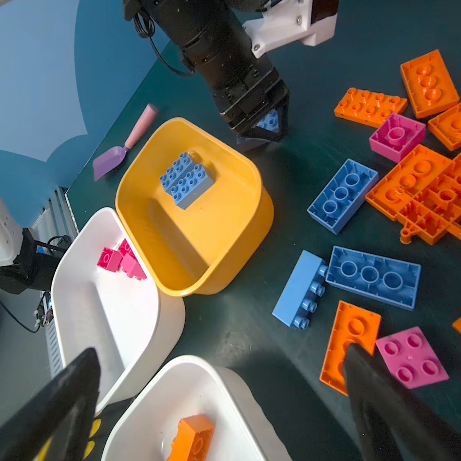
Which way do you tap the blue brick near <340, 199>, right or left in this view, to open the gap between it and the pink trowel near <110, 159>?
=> Right
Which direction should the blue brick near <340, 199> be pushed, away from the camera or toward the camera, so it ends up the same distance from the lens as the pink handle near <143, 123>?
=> Away from the camera
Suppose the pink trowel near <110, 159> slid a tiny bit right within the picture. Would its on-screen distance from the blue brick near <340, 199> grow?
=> No
